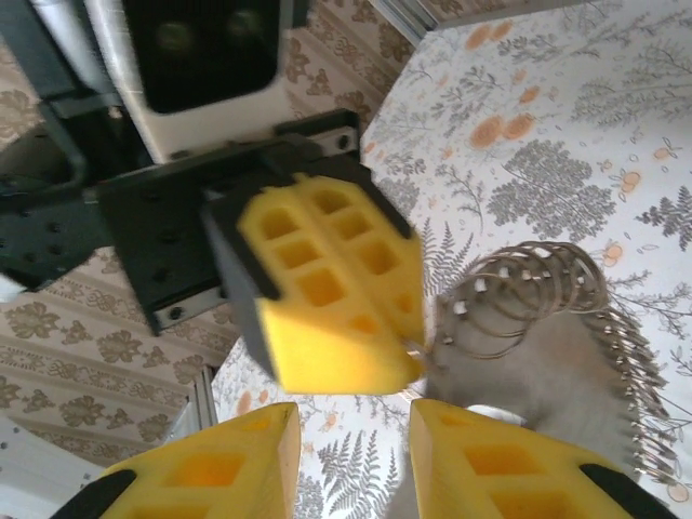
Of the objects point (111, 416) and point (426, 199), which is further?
point (111, 416)

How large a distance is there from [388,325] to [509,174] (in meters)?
0.352

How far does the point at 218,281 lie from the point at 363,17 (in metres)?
0.678

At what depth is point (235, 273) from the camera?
0.112 meters

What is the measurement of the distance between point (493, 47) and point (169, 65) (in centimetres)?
51.7

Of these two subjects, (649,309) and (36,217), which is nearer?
(36,217)

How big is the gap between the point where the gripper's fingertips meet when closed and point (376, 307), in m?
0.027

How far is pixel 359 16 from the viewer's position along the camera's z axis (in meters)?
0.693

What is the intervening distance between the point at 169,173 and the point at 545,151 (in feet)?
1.173

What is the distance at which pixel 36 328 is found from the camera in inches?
26.49

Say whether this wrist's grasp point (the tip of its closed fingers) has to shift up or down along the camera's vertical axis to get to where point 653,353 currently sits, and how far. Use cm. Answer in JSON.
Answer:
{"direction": "down", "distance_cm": 2.1}

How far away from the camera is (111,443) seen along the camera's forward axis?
2.609ft

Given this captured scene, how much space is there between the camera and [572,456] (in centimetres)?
6.5

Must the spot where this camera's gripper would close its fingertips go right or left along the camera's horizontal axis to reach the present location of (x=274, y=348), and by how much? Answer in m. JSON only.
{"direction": "left", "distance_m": 0.020}

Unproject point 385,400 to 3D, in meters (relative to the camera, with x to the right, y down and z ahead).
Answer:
(0.035, 0.137, 0.408)

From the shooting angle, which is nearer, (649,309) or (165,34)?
(165,34)

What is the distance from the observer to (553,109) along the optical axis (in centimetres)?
39.9

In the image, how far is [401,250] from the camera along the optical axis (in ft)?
0.386

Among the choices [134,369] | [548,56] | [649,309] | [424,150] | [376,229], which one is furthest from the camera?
[134,369]

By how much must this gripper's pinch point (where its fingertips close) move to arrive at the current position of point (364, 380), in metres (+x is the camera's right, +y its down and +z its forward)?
(0.003, -0.005, 0.014)

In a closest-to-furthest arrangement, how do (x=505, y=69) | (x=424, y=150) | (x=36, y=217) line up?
1. (x=36, y=217)
2. (x=505, y=69)
3. (x=424, y=150)

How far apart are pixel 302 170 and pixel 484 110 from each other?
41.2cm

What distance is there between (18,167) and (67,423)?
736 millimetres

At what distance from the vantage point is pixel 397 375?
4.06 inches

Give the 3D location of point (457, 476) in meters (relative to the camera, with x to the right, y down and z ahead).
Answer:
(0.016, 0.032, 0.061)

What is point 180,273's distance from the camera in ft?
0.473

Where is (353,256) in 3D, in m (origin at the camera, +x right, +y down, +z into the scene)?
(0.001, -0.001, 0.113)
